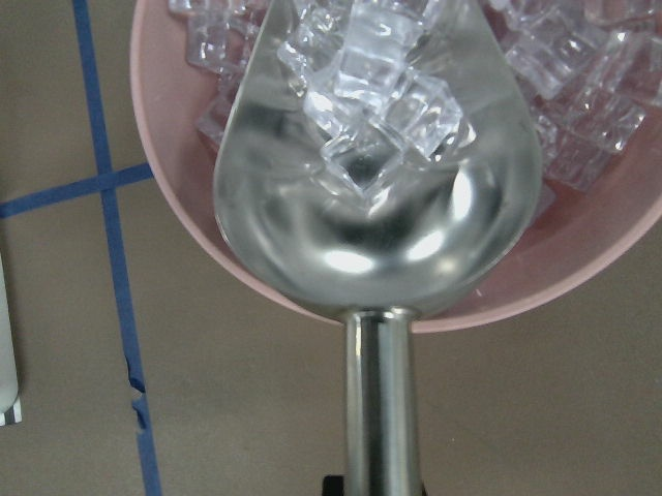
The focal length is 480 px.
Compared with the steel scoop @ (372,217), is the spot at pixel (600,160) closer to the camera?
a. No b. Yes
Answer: a
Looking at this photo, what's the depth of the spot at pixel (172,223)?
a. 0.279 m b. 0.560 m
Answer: a
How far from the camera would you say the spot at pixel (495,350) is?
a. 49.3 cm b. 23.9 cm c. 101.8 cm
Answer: b
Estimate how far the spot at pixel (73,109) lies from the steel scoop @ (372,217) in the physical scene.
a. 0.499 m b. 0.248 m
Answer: b
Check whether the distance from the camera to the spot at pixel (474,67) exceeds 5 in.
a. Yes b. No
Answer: a
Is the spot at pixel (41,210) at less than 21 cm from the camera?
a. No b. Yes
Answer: a
